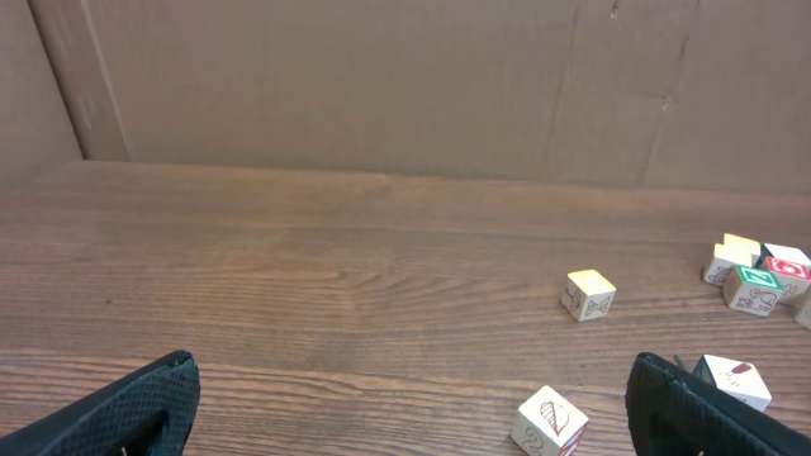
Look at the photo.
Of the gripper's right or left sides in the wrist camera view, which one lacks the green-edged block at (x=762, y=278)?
left
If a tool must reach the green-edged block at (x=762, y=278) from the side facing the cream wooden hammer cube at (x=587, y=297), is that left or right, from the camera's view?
left
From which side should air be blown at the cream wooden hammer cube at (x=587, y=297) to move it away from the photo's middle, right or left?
left
